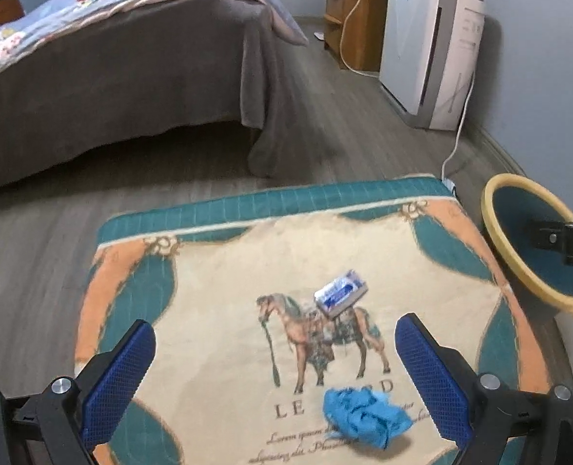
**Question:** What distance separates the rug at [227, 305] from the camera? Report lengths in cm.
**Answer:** 30.5 centimeters

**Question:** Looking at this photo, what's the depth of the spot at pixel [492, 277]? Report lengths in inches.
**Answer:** 12.2 inches

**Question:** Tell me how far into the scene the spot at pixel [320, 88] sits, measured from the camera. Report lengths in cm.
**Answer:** 124.8 centimeters

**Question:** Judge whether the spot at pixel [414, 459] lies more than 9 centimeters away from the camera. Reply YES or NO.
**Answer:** YES

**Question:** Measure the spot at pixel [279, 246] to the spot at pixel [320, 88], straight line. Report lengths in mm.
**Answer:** 1130 millimeters

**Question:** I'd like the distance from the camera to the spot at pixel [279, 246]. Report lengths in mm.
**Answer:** 353 millimeters

